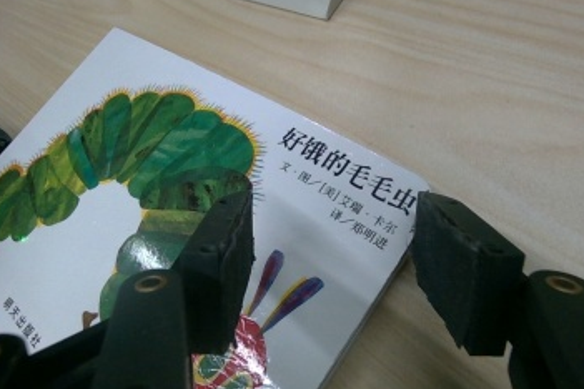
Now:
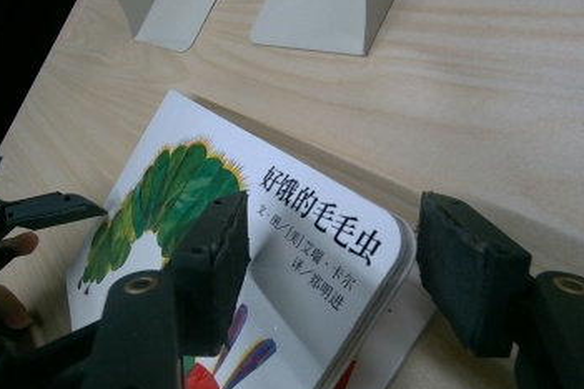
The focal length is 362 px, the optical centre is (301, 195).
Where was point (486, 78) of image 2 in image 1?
[433, 55]
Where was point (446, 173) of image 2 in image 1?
[391, 130]
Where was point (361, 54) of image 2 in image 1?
[324, 18]
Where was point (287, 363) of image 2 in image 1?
hidden
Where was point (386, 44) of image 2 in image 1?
[348, 13]
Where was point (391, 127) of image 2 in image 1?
[346, 85]
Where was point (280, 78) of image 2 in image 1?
[238, 28]
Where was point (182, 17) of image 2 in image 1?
out of view
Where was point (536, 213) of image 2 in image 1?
[464, 168]
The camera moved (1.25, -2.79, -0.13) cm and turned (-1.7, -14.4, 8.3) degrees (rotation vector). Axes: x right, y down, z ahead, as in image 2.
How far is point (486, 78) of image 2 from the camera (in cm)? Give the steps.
In image 1: (433, 55)
Lens distortion: small
Without the rotation = (433, 55) rotated by (1.7, 14.4, -8.3) degrees = (524, -4)
Disparity in y = -4 - 78 = -82 px
Pixels from centre = -4 - 195 = -199 px
Depth = (focal length × move down - pixels from centre × move ahead) / disparity = (362 × (-2.79) - (-199) × (-0.13)) / (-82) = (-1009.98 - 25.87) / (-82) = -1035.85 / (-82) = 12.6 cm
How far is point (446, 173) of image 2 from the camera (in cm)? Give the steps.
In image 1: (391, 130)
Lens distortion: small
Without the rotation = (391, 130) rotated by (1.7, 14.4, -8.3) degrees = (484, 91)
Disparity in y = 91 - 173 = -82 px
Pixels from centre = 91 - 195 = -104 px
Depth = (focal length × move down - pixels from centre × move ahead) / disparity = (362 × (-2.79) - (-104) × (-0.13)) / (-82) = (-1009.98 - 13.52) / (-82) = -1023.5 / (-82) = 12.5 cm
